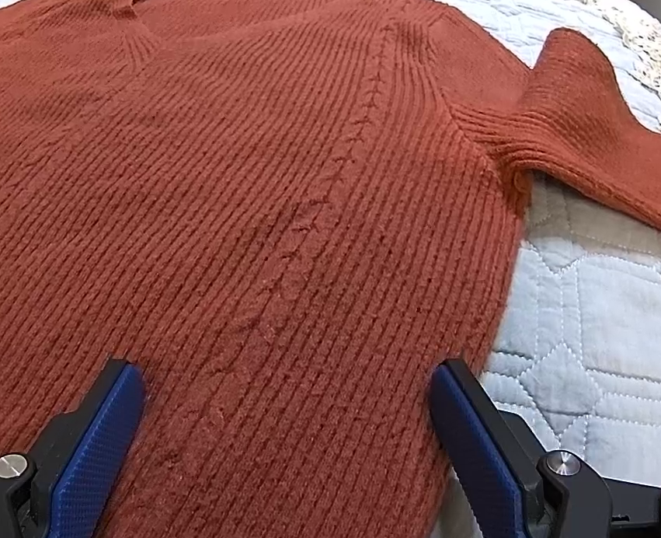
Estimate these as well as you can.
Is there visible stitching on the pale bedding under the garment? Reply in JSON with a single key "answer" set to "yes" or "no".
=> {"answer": "yes"}
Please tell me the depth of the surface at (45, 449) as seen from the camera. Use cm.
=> Roughly 7.3 cm.
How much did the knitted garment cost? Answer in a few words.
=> Can't tell from the photo.
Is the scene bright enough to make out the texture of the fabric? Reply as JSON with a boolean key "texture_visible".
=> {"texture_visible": true}
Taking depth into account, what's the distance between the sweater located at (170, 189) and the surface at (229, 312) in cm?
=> Roughly 5.4 cm.
